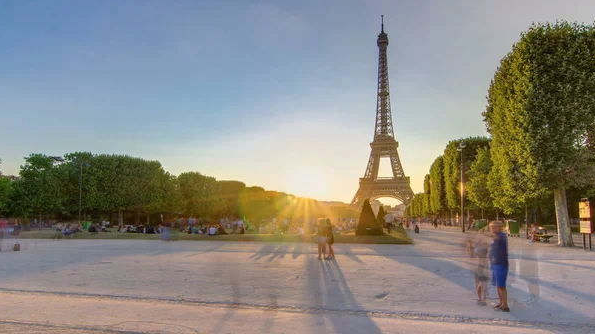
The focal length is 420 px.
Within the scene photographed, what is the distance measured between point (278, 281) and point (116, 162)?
170 ft

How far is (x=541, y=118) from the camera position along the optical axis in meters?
21.9

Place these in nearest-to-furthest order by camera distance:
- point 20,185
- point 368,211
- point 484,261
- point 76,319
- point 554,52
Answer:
point 76,319, point 484,261, point 554,52, point 368,211, point 20,185

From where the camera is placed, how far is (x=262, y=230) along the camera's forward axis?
3767 centimetres

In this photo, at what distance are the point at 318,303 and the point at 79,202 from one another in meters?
51.1

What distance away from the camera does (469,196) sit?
1673 inches

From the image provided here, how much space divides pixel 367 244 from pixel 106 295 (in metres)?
17.2

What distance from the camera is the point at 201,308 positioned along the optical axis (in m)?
8.05

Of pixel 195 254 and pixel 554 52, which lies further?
pixel 554 52

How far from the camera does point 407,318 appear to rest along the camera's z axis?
7239 mm

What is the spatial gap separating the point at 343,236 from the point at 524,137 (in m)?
11.7

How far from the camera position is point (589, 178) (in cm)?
2189

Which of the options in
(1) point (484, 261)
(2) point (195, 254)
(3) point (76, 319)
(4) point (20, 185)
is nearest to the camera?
(3) point (76, 319)

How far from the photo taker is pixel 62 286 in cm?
1045

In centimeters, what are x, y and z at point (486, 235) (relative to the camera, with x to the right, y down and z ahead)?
(392, 142, 868)

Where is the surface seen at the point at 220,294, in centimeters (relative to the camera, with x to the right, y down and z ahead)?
(-172, 285, 936)

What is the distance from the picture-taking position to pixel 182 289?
9.97m

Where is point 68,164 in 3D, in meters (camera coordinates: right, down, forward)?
(-30.65, -0.33, 56.04)

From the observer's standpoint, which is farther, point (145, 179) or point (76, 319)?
point (145, 179)

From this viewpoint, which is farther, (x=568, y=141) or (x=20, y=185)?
(x=20, y=185)

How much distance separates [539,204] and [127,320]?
44.5 m

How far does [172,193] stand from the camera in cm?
6396

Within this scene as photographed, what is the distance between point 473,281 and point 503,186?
672 inches
